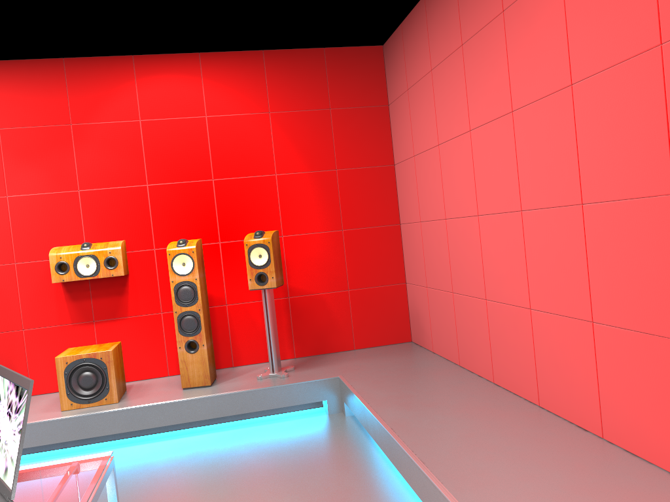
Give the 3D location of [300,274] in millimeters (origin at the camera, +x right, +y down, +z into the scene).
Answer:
(-280, 189, 4722)

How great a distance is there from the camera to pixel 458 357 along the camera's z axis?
395 cm

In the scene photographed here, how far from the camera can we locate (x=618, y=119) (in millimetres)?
2163

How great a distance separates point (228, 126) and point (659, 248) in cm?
338

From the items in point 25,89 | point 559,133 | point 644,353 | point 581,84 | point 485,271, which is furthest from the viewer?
point 25,89

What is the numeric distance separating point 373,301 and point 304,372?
3.10ft

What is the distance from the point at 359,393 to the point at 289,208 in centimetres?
177

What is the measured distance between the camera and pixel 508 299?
316 cm

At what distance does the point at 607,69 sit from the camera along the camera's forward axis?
219cm

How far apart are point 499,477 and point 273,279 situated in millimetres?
2271

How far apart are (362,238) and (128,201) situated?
6.13ft

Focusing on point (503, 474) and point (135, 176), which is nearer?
point (503, 474)

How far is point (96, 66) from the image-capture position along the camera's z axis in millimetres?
4401

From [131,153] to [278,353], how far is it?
190cm

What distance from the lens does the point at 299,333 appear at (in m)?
4.72

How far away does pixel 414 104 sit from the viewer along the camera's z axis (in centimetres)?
425

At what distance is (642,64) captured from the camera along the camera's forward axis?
2015 mm

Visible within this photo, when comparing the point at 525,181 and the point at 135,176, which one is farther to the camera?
the point at 135,176

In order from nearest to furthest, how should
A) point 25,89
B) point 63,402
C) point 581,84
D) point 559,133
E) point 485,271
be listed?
point 581,84 → point 559,133 → point 485,271 → point 63,402 → point 25,89

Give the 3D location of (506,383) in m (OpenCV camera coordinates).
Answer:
(0.97, 0.75, 3.29)

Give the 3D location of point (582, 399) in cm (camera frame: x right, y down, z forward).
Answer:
(110, 66, 258)

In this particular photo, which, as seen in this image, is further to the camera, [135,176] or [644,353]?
[135,176]

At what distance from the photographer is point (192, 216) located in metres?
4.55
